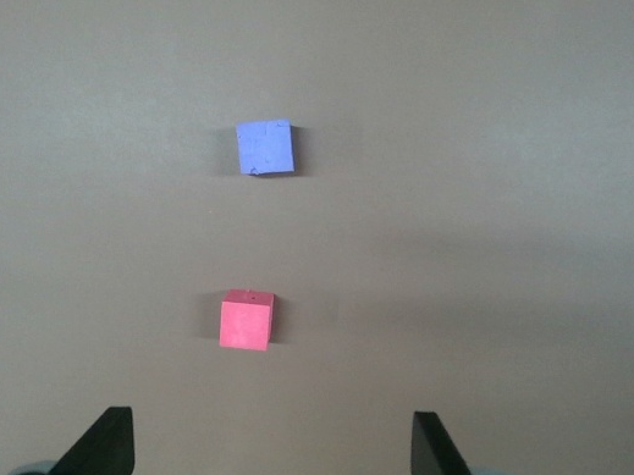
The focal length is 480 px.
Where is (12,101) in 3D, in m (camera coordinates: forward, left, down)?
(0.596, 0.389, -0.173)

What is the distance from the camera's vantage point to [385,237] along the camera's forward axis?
2.058 feet

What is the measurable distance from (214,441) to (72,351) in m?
0.24

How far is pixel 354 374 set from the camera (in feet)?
2.14

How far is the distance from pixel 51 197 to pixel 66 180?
0.03 meters

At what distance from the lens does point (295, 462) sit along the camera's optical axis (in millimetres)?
668

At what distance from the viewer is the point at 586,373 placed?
0.66m

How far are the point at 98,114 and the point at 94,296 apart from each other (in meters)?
0.24

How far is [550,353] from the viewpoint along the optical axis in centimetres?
65.1

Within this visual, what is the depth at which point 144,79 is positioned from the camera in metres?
0.60

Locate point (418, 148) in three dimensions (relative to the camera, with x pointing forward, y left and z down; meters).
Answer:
(0.613, -0.129, -0.113)

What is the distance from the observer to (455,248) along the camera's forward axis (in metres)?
0.63

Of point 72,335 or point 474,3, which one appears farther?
point 72,335

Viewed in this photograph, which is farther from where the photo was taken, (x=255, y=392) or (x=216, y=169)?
(x=255, y=392)

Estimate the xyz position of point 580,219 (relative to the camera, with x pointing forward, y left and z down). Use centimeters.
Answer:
(62.8, -34.5, -2.3)

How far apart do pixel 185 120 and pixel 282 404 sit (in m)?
0.41

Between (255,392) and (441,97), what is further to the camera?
(255,392)

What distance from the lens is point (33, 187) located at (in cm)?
61.1

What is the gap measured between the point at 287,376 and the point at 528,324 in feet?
1.11

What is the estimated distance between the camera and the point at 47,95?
1.956 feet

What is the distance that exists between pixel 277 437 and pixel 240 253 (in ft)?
0.89
